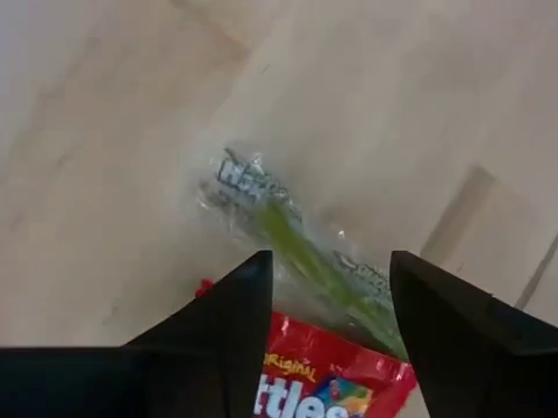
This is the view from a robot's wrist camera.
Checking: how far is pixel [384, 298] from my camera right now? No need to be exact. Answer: It's 13 centimetres away.
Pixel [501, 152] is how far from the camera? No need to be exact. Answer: I'd estimate 13 centimetres.
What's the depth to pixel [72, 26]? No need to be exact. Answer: Estimated at 12 centimetres.
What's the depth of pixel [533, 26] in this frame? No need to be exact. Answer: It's 13 centimetres away.
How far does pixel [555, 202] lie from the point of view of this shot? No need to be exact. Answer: Maybe 14 centimetres.
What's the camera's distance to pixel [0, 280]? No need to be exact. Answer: It's roughly 13 centimetres from the lens.
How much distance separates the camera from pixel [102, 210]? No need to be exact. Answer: 13 centimetres or so.
